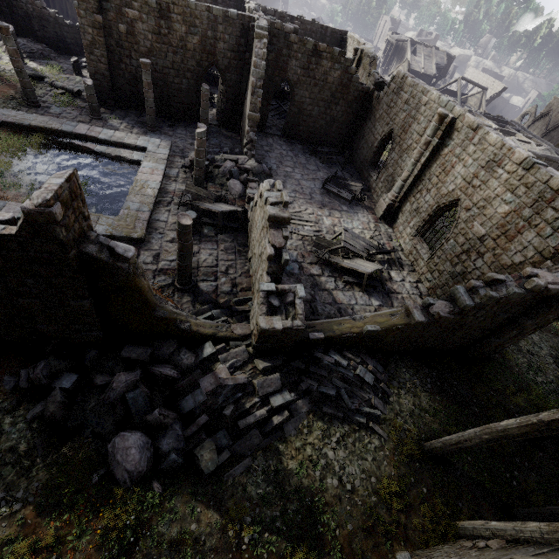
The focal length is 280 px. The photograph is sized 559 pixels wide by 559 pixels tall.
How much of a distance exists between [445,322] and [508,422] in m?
3.99

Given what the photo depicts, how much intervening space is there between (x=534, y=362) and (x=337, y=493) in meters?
12.6

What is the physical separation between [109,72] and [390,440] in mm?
26330

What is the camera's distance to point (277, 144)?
22562 mm

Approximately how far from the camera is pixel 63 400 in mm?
7145

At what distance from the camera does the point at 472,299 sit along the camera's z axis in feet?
31.3

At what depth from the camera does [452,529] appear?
307 inches

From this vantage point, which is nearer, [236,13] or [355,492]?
[355,492]

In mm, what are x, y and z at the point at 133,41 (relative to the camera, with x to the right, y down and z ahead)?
(-9422, -15328, 18000)

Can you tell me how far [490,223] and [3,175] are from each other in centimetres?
2228

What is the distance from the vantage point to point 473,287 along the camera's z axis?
31.3ft

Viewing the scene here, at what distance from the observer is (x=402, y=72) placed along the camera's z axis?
1819 cm

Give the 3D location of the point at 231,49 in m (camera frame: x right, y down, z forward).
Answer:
(-3.22, -15.57, 18.91)

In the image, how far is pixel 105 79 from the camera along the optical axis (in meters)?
19.1

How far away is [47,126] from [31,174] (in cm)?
416

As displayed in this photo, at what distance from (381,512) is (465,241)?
1137 centimetres

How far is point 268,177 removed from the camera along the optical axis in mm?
18844

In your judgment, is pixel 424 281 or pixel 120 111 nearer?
pixel 424 281

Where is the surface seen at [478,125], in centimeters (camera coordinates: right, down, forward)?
(903, -701, 1270)

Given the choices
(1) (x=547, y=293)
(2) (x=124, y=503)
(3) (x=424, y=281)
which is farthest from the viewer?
(3) (x=424, y=281)

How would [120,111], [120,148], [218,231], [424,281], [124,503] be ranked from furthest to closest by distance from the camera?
[120,111] → [120,148] → [424,281] → [218,231] → [124,503]

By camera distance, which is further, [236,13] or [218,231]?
[236,13]

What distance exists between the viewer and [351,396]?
31.2 ft
